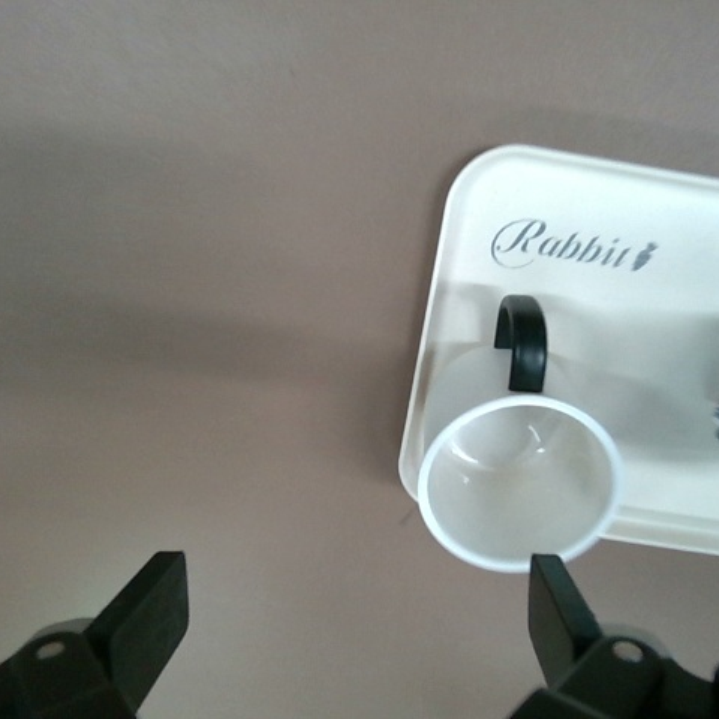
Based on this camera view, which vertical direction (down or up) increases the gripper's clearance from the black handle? Down.
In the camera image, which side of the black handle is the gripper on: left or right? Left.
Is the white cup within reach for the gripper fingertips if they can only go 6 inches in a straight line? No.
